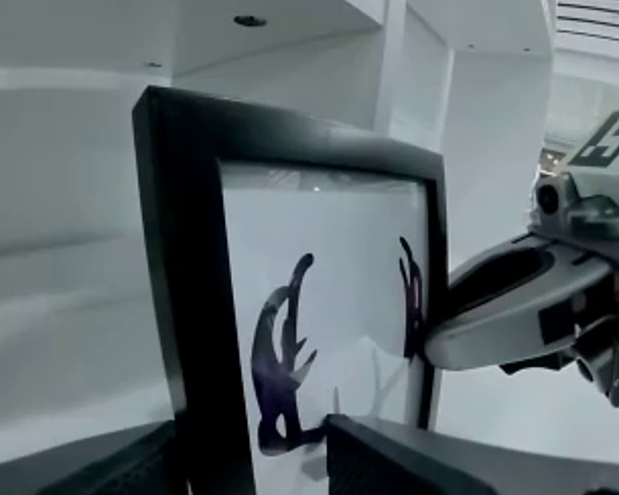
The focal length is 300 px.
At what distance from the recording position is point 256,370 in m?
0.079

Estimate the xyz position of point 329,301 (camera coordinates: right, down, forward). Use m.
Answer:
(0.007, 0.018, 0.100)

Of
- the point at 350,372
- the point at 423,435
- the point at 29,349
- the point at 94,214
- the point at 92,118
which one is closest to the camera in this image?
the point at 423,435

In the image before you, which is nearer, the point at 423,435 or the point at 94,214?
the point at 423,435

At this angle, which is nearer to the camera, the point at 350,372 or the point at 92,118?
the point at 350,372

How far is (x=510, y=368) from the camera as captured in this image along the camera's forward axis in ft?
0.608

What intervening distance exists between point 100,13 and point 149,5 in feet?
0.089

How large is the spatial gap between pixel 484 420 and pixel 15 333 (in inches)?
16.83

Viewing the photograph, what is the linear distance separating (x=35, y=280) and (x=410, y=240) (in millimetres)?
315

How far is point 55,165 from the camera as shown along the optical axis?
0.213 m

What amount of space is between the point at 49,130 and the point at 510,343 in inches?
14.12

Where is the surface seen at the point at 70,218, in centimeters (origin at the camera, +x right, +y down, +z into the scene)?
(-22.4, -3.1, 23.6)

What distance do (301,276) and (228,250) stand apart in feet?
0.096

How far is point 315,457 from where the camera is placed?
0.312 feet

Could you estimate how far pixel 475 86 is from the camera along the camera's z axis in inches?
26.98

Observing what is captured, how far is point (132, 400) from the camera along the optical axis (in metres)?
0.177

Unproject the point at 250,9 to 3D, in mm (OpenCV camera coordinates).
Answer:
(-20, -98, 107)

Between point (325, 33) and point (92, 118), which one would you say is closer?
point (325, 33)

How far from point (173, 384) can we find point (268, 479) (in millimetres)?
48

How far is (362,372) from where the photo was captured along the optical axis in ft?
0.367

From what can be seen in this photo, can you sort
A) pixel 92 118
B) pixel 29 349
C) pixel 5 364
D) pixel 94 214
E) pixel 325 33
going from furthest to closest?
pixel 94 214, pixel 92 118, pixel 29 349, pixel 5 364, pixel 325 33

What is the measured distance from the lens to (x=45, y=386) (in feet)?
0.520

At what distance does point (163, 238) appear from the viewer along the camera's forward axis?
5.7 cm
